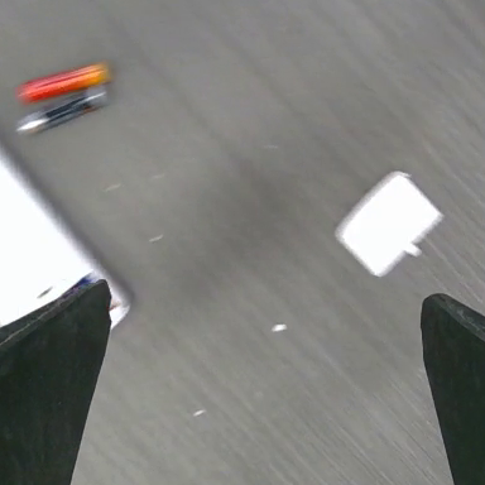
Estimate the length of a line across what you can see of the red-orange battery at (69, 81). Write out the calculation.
Physical size ≈ 4.6 cm
Endpoints: (18, 94), (109, 71)
Apparent size = √((109 − 18)² + (94 − 71)²) = 94 px
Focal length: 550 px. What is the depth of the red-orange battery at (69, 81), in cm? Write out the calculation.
Depth = focal length × physical size ÷ apparent size = 550 × 4.6 ÷ 94 = 26.9 cm
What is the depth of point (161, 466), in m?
0.29
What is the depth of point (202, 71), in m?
0.29
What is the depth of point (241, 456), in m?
0.29
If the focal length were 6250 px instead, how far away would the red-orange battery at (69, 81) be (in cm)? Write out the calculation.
Depth = focal length × physical size ÷ apparent size = 6250 × 4.6 ÷ 94 = 305.9 cm
